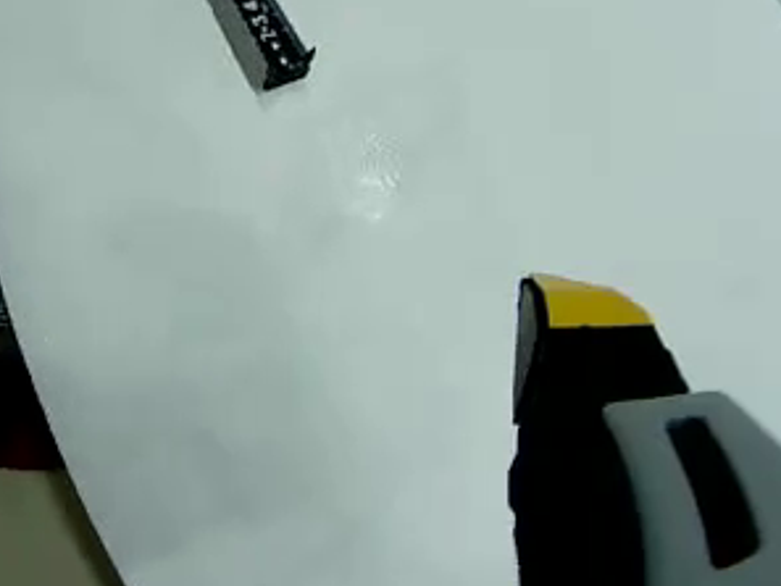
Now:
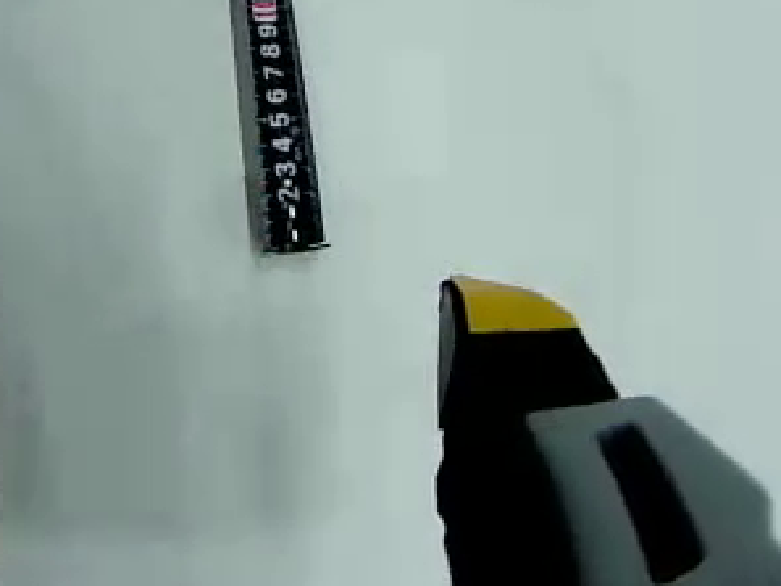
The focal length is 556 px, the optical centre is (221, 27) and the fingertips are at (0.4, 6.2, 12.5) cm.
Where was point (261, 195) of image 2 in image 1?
[249, 41]
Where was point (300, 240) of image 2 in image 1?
[289, 64]
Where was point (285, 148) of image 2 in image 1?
[254, 7]
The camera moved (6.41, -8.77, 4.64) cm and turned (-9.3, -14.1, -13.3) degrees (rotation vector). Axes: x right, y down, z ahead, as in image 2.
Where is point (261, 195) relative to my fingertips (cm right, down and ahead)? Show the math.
In image 1: (249, 41)
Lens distortion: small
Corrected for the turn = (249, 41) rotated by (9.3, 14.1, 13.3) degrees = (397, -28)
Disparity in y = -28 - 195 = -223 px
Pixels from centre = -28 - 27 = -55 px
Depth = (focal length × move down - pixels from centre × move ahead) / disparity = (556 × (-8.77) - (-55) × 4.64) / (-223) = (-4876.12 - (-255.2)) / (-223) = -4620.92 / (-223) = 20.7 cm
Right of the camera ≈ 1.5 cm
Down from the camera ≈ 6.5 cm
From the fingertips = (right, down, depth) - fingertips = (1.5, 6.5, 20.7) - (0.4, 6.2, 12.5) = (1.1, 0.3, 8.2) cm
Between the fingers? no
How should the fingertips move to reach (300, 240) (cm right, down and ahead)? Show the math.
In image 1: (289, 64)
Lens distortion: small
Corrected for the turn = (289, 64) rotated by (9.3, 14.1, 13.3) degrees = (434, 6)
Disparity in y = 6 - 240 = -234 px
Pixels from centre = 6 - 27 = -21 px
Depth = (focal length × move down - pixels from centre × move ahead) / disparity = (556 × (-8.77) - (-21) × 4.64) / (-234) = (-4876.12 - (-97.44)) / (-234) = -4778.68 / (-234) = 20.4 cm
Right of the camera ≈ 3.1 cm
Down from the camera ≈ 8.3 cm
From the fingertips = (right, down, depth) - fingertips = (3.1, 8.3, 20.4) - (0.4, 6.2, 12.5) = (2.7, 2.1, 7.9) cm
Between the fingers? no
